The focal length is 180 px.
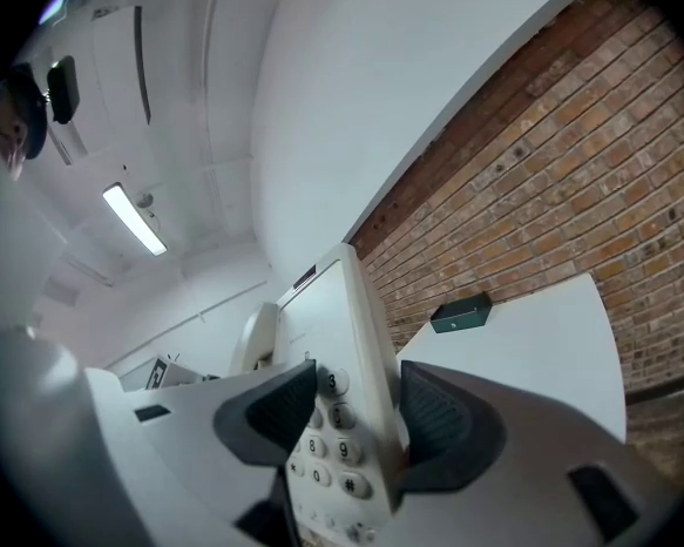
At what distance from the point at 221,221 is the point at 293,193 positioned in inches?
75.27

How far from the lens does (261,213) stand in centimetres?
225.7

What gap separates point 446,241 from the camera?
2.250 ft

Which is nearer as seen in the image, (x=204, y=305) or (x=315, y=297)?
(x=315, y=297)

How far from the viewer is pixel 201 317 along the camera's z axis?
2.402m

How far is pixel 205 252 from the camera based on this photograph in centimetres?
275.3

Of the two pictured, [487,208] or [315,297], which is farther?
[487,208]

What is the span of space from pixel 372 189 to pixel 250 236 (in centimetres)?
308.7

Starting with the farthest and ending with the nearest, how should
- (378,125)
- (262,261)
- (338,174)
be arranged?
(262,261) > (338,174) > (378,125)

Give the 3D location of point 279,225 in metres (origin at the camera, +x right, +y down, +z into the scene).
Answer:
(-0.674, -0.513, 1.848)

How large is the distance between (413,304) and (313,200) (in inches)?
36.08

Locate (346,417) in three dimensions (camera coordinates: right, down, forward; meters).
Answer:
(0.001, 0.079, 0.081)

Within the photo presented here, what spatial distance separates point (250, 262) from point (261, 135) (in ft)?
7.014

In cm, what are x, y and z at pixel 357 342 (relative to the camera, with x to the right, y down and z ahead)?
(0.8, 3.8, 9.4)

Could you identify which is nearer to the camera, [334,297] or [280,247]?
[334,297]

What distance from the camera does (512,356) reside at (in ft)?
1.111

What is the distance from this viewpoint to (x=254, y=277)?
9.658 ft

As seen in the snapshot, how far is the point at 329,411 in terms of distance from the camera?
91 millimetres

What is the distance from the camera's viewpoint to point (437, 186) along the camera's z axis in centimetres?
62.1

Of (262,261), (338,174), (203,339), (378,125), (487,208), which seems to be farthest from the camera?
(262,261)

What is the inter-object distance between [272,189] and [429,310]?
171.9 cm

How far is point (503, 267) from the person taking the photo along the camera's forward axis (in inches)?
20.44

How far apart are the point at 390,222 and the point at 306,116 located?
0.788 m
